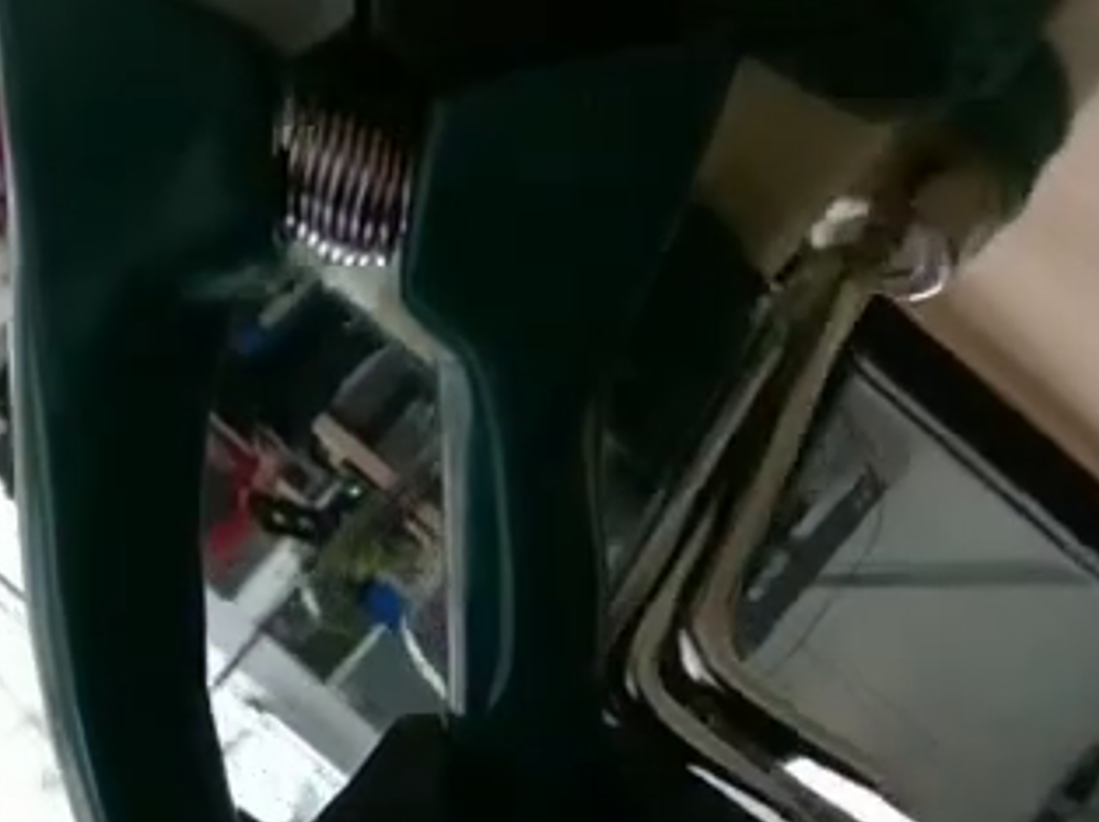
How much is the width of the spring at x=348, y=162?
about 1.0 cm
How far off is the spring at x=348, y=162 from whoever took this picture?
about 8.9 cm
